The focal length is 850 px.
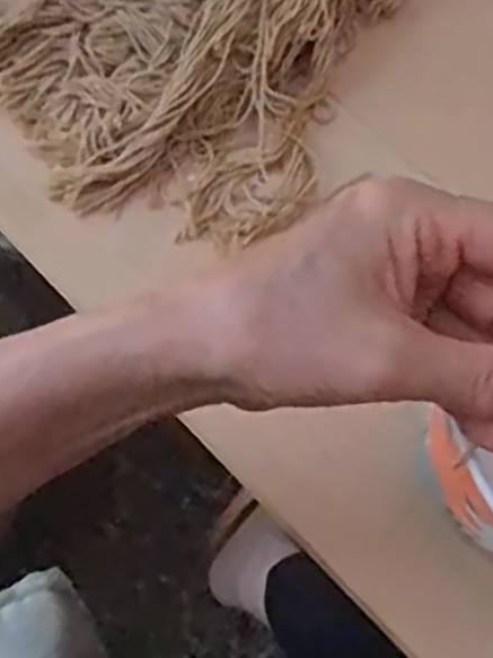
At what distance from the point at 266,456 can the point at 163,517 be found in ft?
2.42

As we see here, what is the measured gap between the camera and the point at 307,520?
17.49 inches

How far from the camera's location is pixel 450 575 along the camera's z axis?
43.3cm

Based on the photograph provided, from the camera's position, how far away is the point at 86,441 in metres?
0.31

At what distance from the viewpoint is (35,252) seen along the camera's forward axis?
478 millimetres

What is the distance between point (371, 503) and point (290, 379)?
20.4 cm

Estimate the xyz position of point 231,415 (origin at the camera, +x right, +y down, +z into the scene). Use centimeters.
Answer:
(-0.8, 4.5, 44.5)

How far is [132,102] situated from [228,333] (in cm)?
25.5

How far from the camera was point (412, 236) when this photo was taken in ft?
0.88

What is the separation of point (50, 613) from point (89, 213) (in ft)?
1.22

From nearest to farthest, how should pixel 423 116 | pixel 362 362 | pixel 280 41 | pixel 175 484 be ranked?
pixel 362 362
pixel 280 41
pixel 423 116
pixel 175 484

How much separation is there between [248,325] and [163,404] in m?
0.05

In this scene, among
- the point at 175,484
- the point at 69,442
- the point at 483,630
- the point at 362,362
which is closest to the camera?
the point at 362,362

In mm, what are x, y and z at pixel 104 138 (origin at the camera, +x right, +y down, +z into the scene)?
(-81, -108, 473)

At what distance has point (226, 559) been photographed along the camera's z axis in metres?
0.95

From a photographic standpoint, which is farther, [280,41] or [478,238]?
[280,41]

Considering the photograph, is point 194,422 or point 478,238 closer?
point 478,238

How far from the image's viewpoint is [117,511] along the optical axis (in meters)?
1.15

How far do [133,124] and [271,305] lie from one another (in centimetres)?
24.8

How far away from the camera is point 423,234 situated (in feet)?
0.88

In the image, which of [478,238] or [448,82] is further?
[448,82]

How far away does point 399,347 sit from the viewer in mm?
256

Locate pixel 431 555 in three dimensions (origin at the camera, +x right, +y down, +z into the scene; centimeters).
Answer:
(9.2, 11.2, 43.6)
